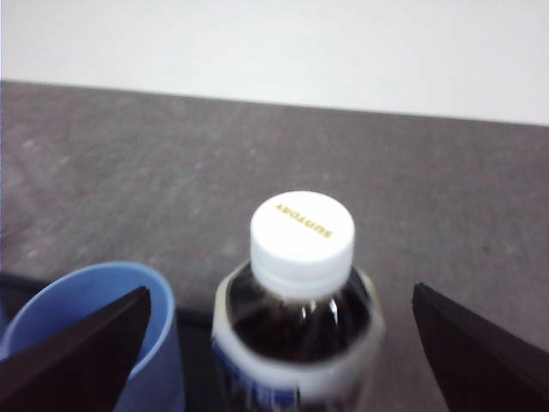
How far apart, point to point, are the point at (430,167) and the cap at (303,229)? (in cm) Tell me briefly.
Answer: ~43.4 centimetres
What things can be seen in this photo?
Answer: A bottle, a blue cup-like object and two black gripper fingers are in view, with a dark surface behind them.
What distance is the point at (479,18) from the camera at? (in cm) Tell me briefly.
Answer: Close to 52.2 centimetres.
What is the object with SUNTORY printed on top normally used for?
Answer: Holding a drink
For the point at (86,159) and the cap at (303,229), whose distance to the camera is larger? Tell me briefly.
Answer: The point at (86,159).
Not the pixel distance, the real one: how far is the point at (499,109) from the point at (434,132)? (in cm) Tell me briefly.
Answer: They're about 11.5 centimetres apart.
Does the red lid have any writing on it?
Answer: The lid is white, not red, and it says SUNTORY.
